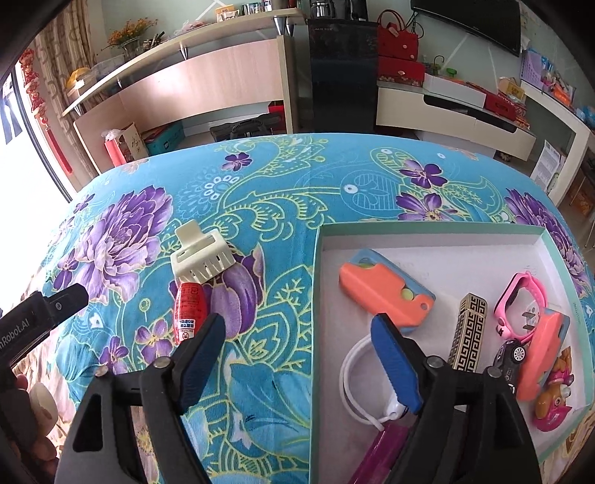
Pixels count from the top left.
Estimate how far from the lens the red tube @ (190, 309) is. No need to be exact. Answer: 156 mm.
Estimate how far from the lens the surface at (350, 417) is. No need to be exact. Answer: 115 mm.
Estimate how far from the lens the surface at (221, 188) is. No need to be exact. Answer: 255 mm.
